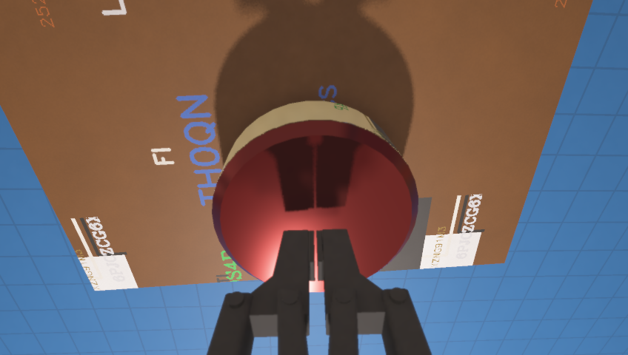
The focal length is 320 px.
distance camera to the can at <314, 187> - 0.120 meters.
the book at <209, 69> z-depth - 0.131 meters.
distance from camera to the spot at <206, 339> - 0.230 meters.
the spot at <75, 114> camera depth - 0.137 meters.
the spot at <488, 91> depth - 0.143 meters.
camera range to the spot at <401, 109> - 0.144 meters.
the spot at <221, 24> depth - 0.124 meters.
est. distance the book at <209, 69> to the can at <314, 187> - 0.066 meters.
